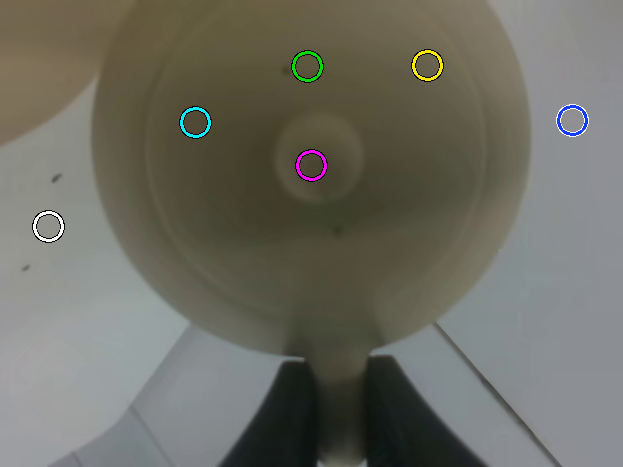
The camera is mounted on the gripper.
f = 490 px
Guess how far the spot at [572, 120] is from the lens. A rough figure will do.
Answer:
31 centimeters
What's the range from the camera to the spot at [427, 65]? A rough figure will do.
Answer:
14 centimeters
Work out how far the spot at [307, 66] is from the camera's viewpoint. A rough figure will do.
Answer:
13 centimeters
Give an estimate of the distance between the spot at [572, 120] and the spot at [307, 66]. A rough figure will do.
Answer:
24 centimeters
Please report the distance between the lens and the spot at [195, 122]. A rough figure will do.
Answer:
14 centimeters
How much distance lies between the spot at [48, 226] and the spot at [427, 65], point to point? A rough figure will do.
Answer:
20 centimeters
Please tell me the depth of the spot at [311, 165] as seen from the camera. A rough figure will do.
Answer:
14 centimeters
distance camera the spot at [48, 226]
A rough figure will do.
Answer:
25 centimeters
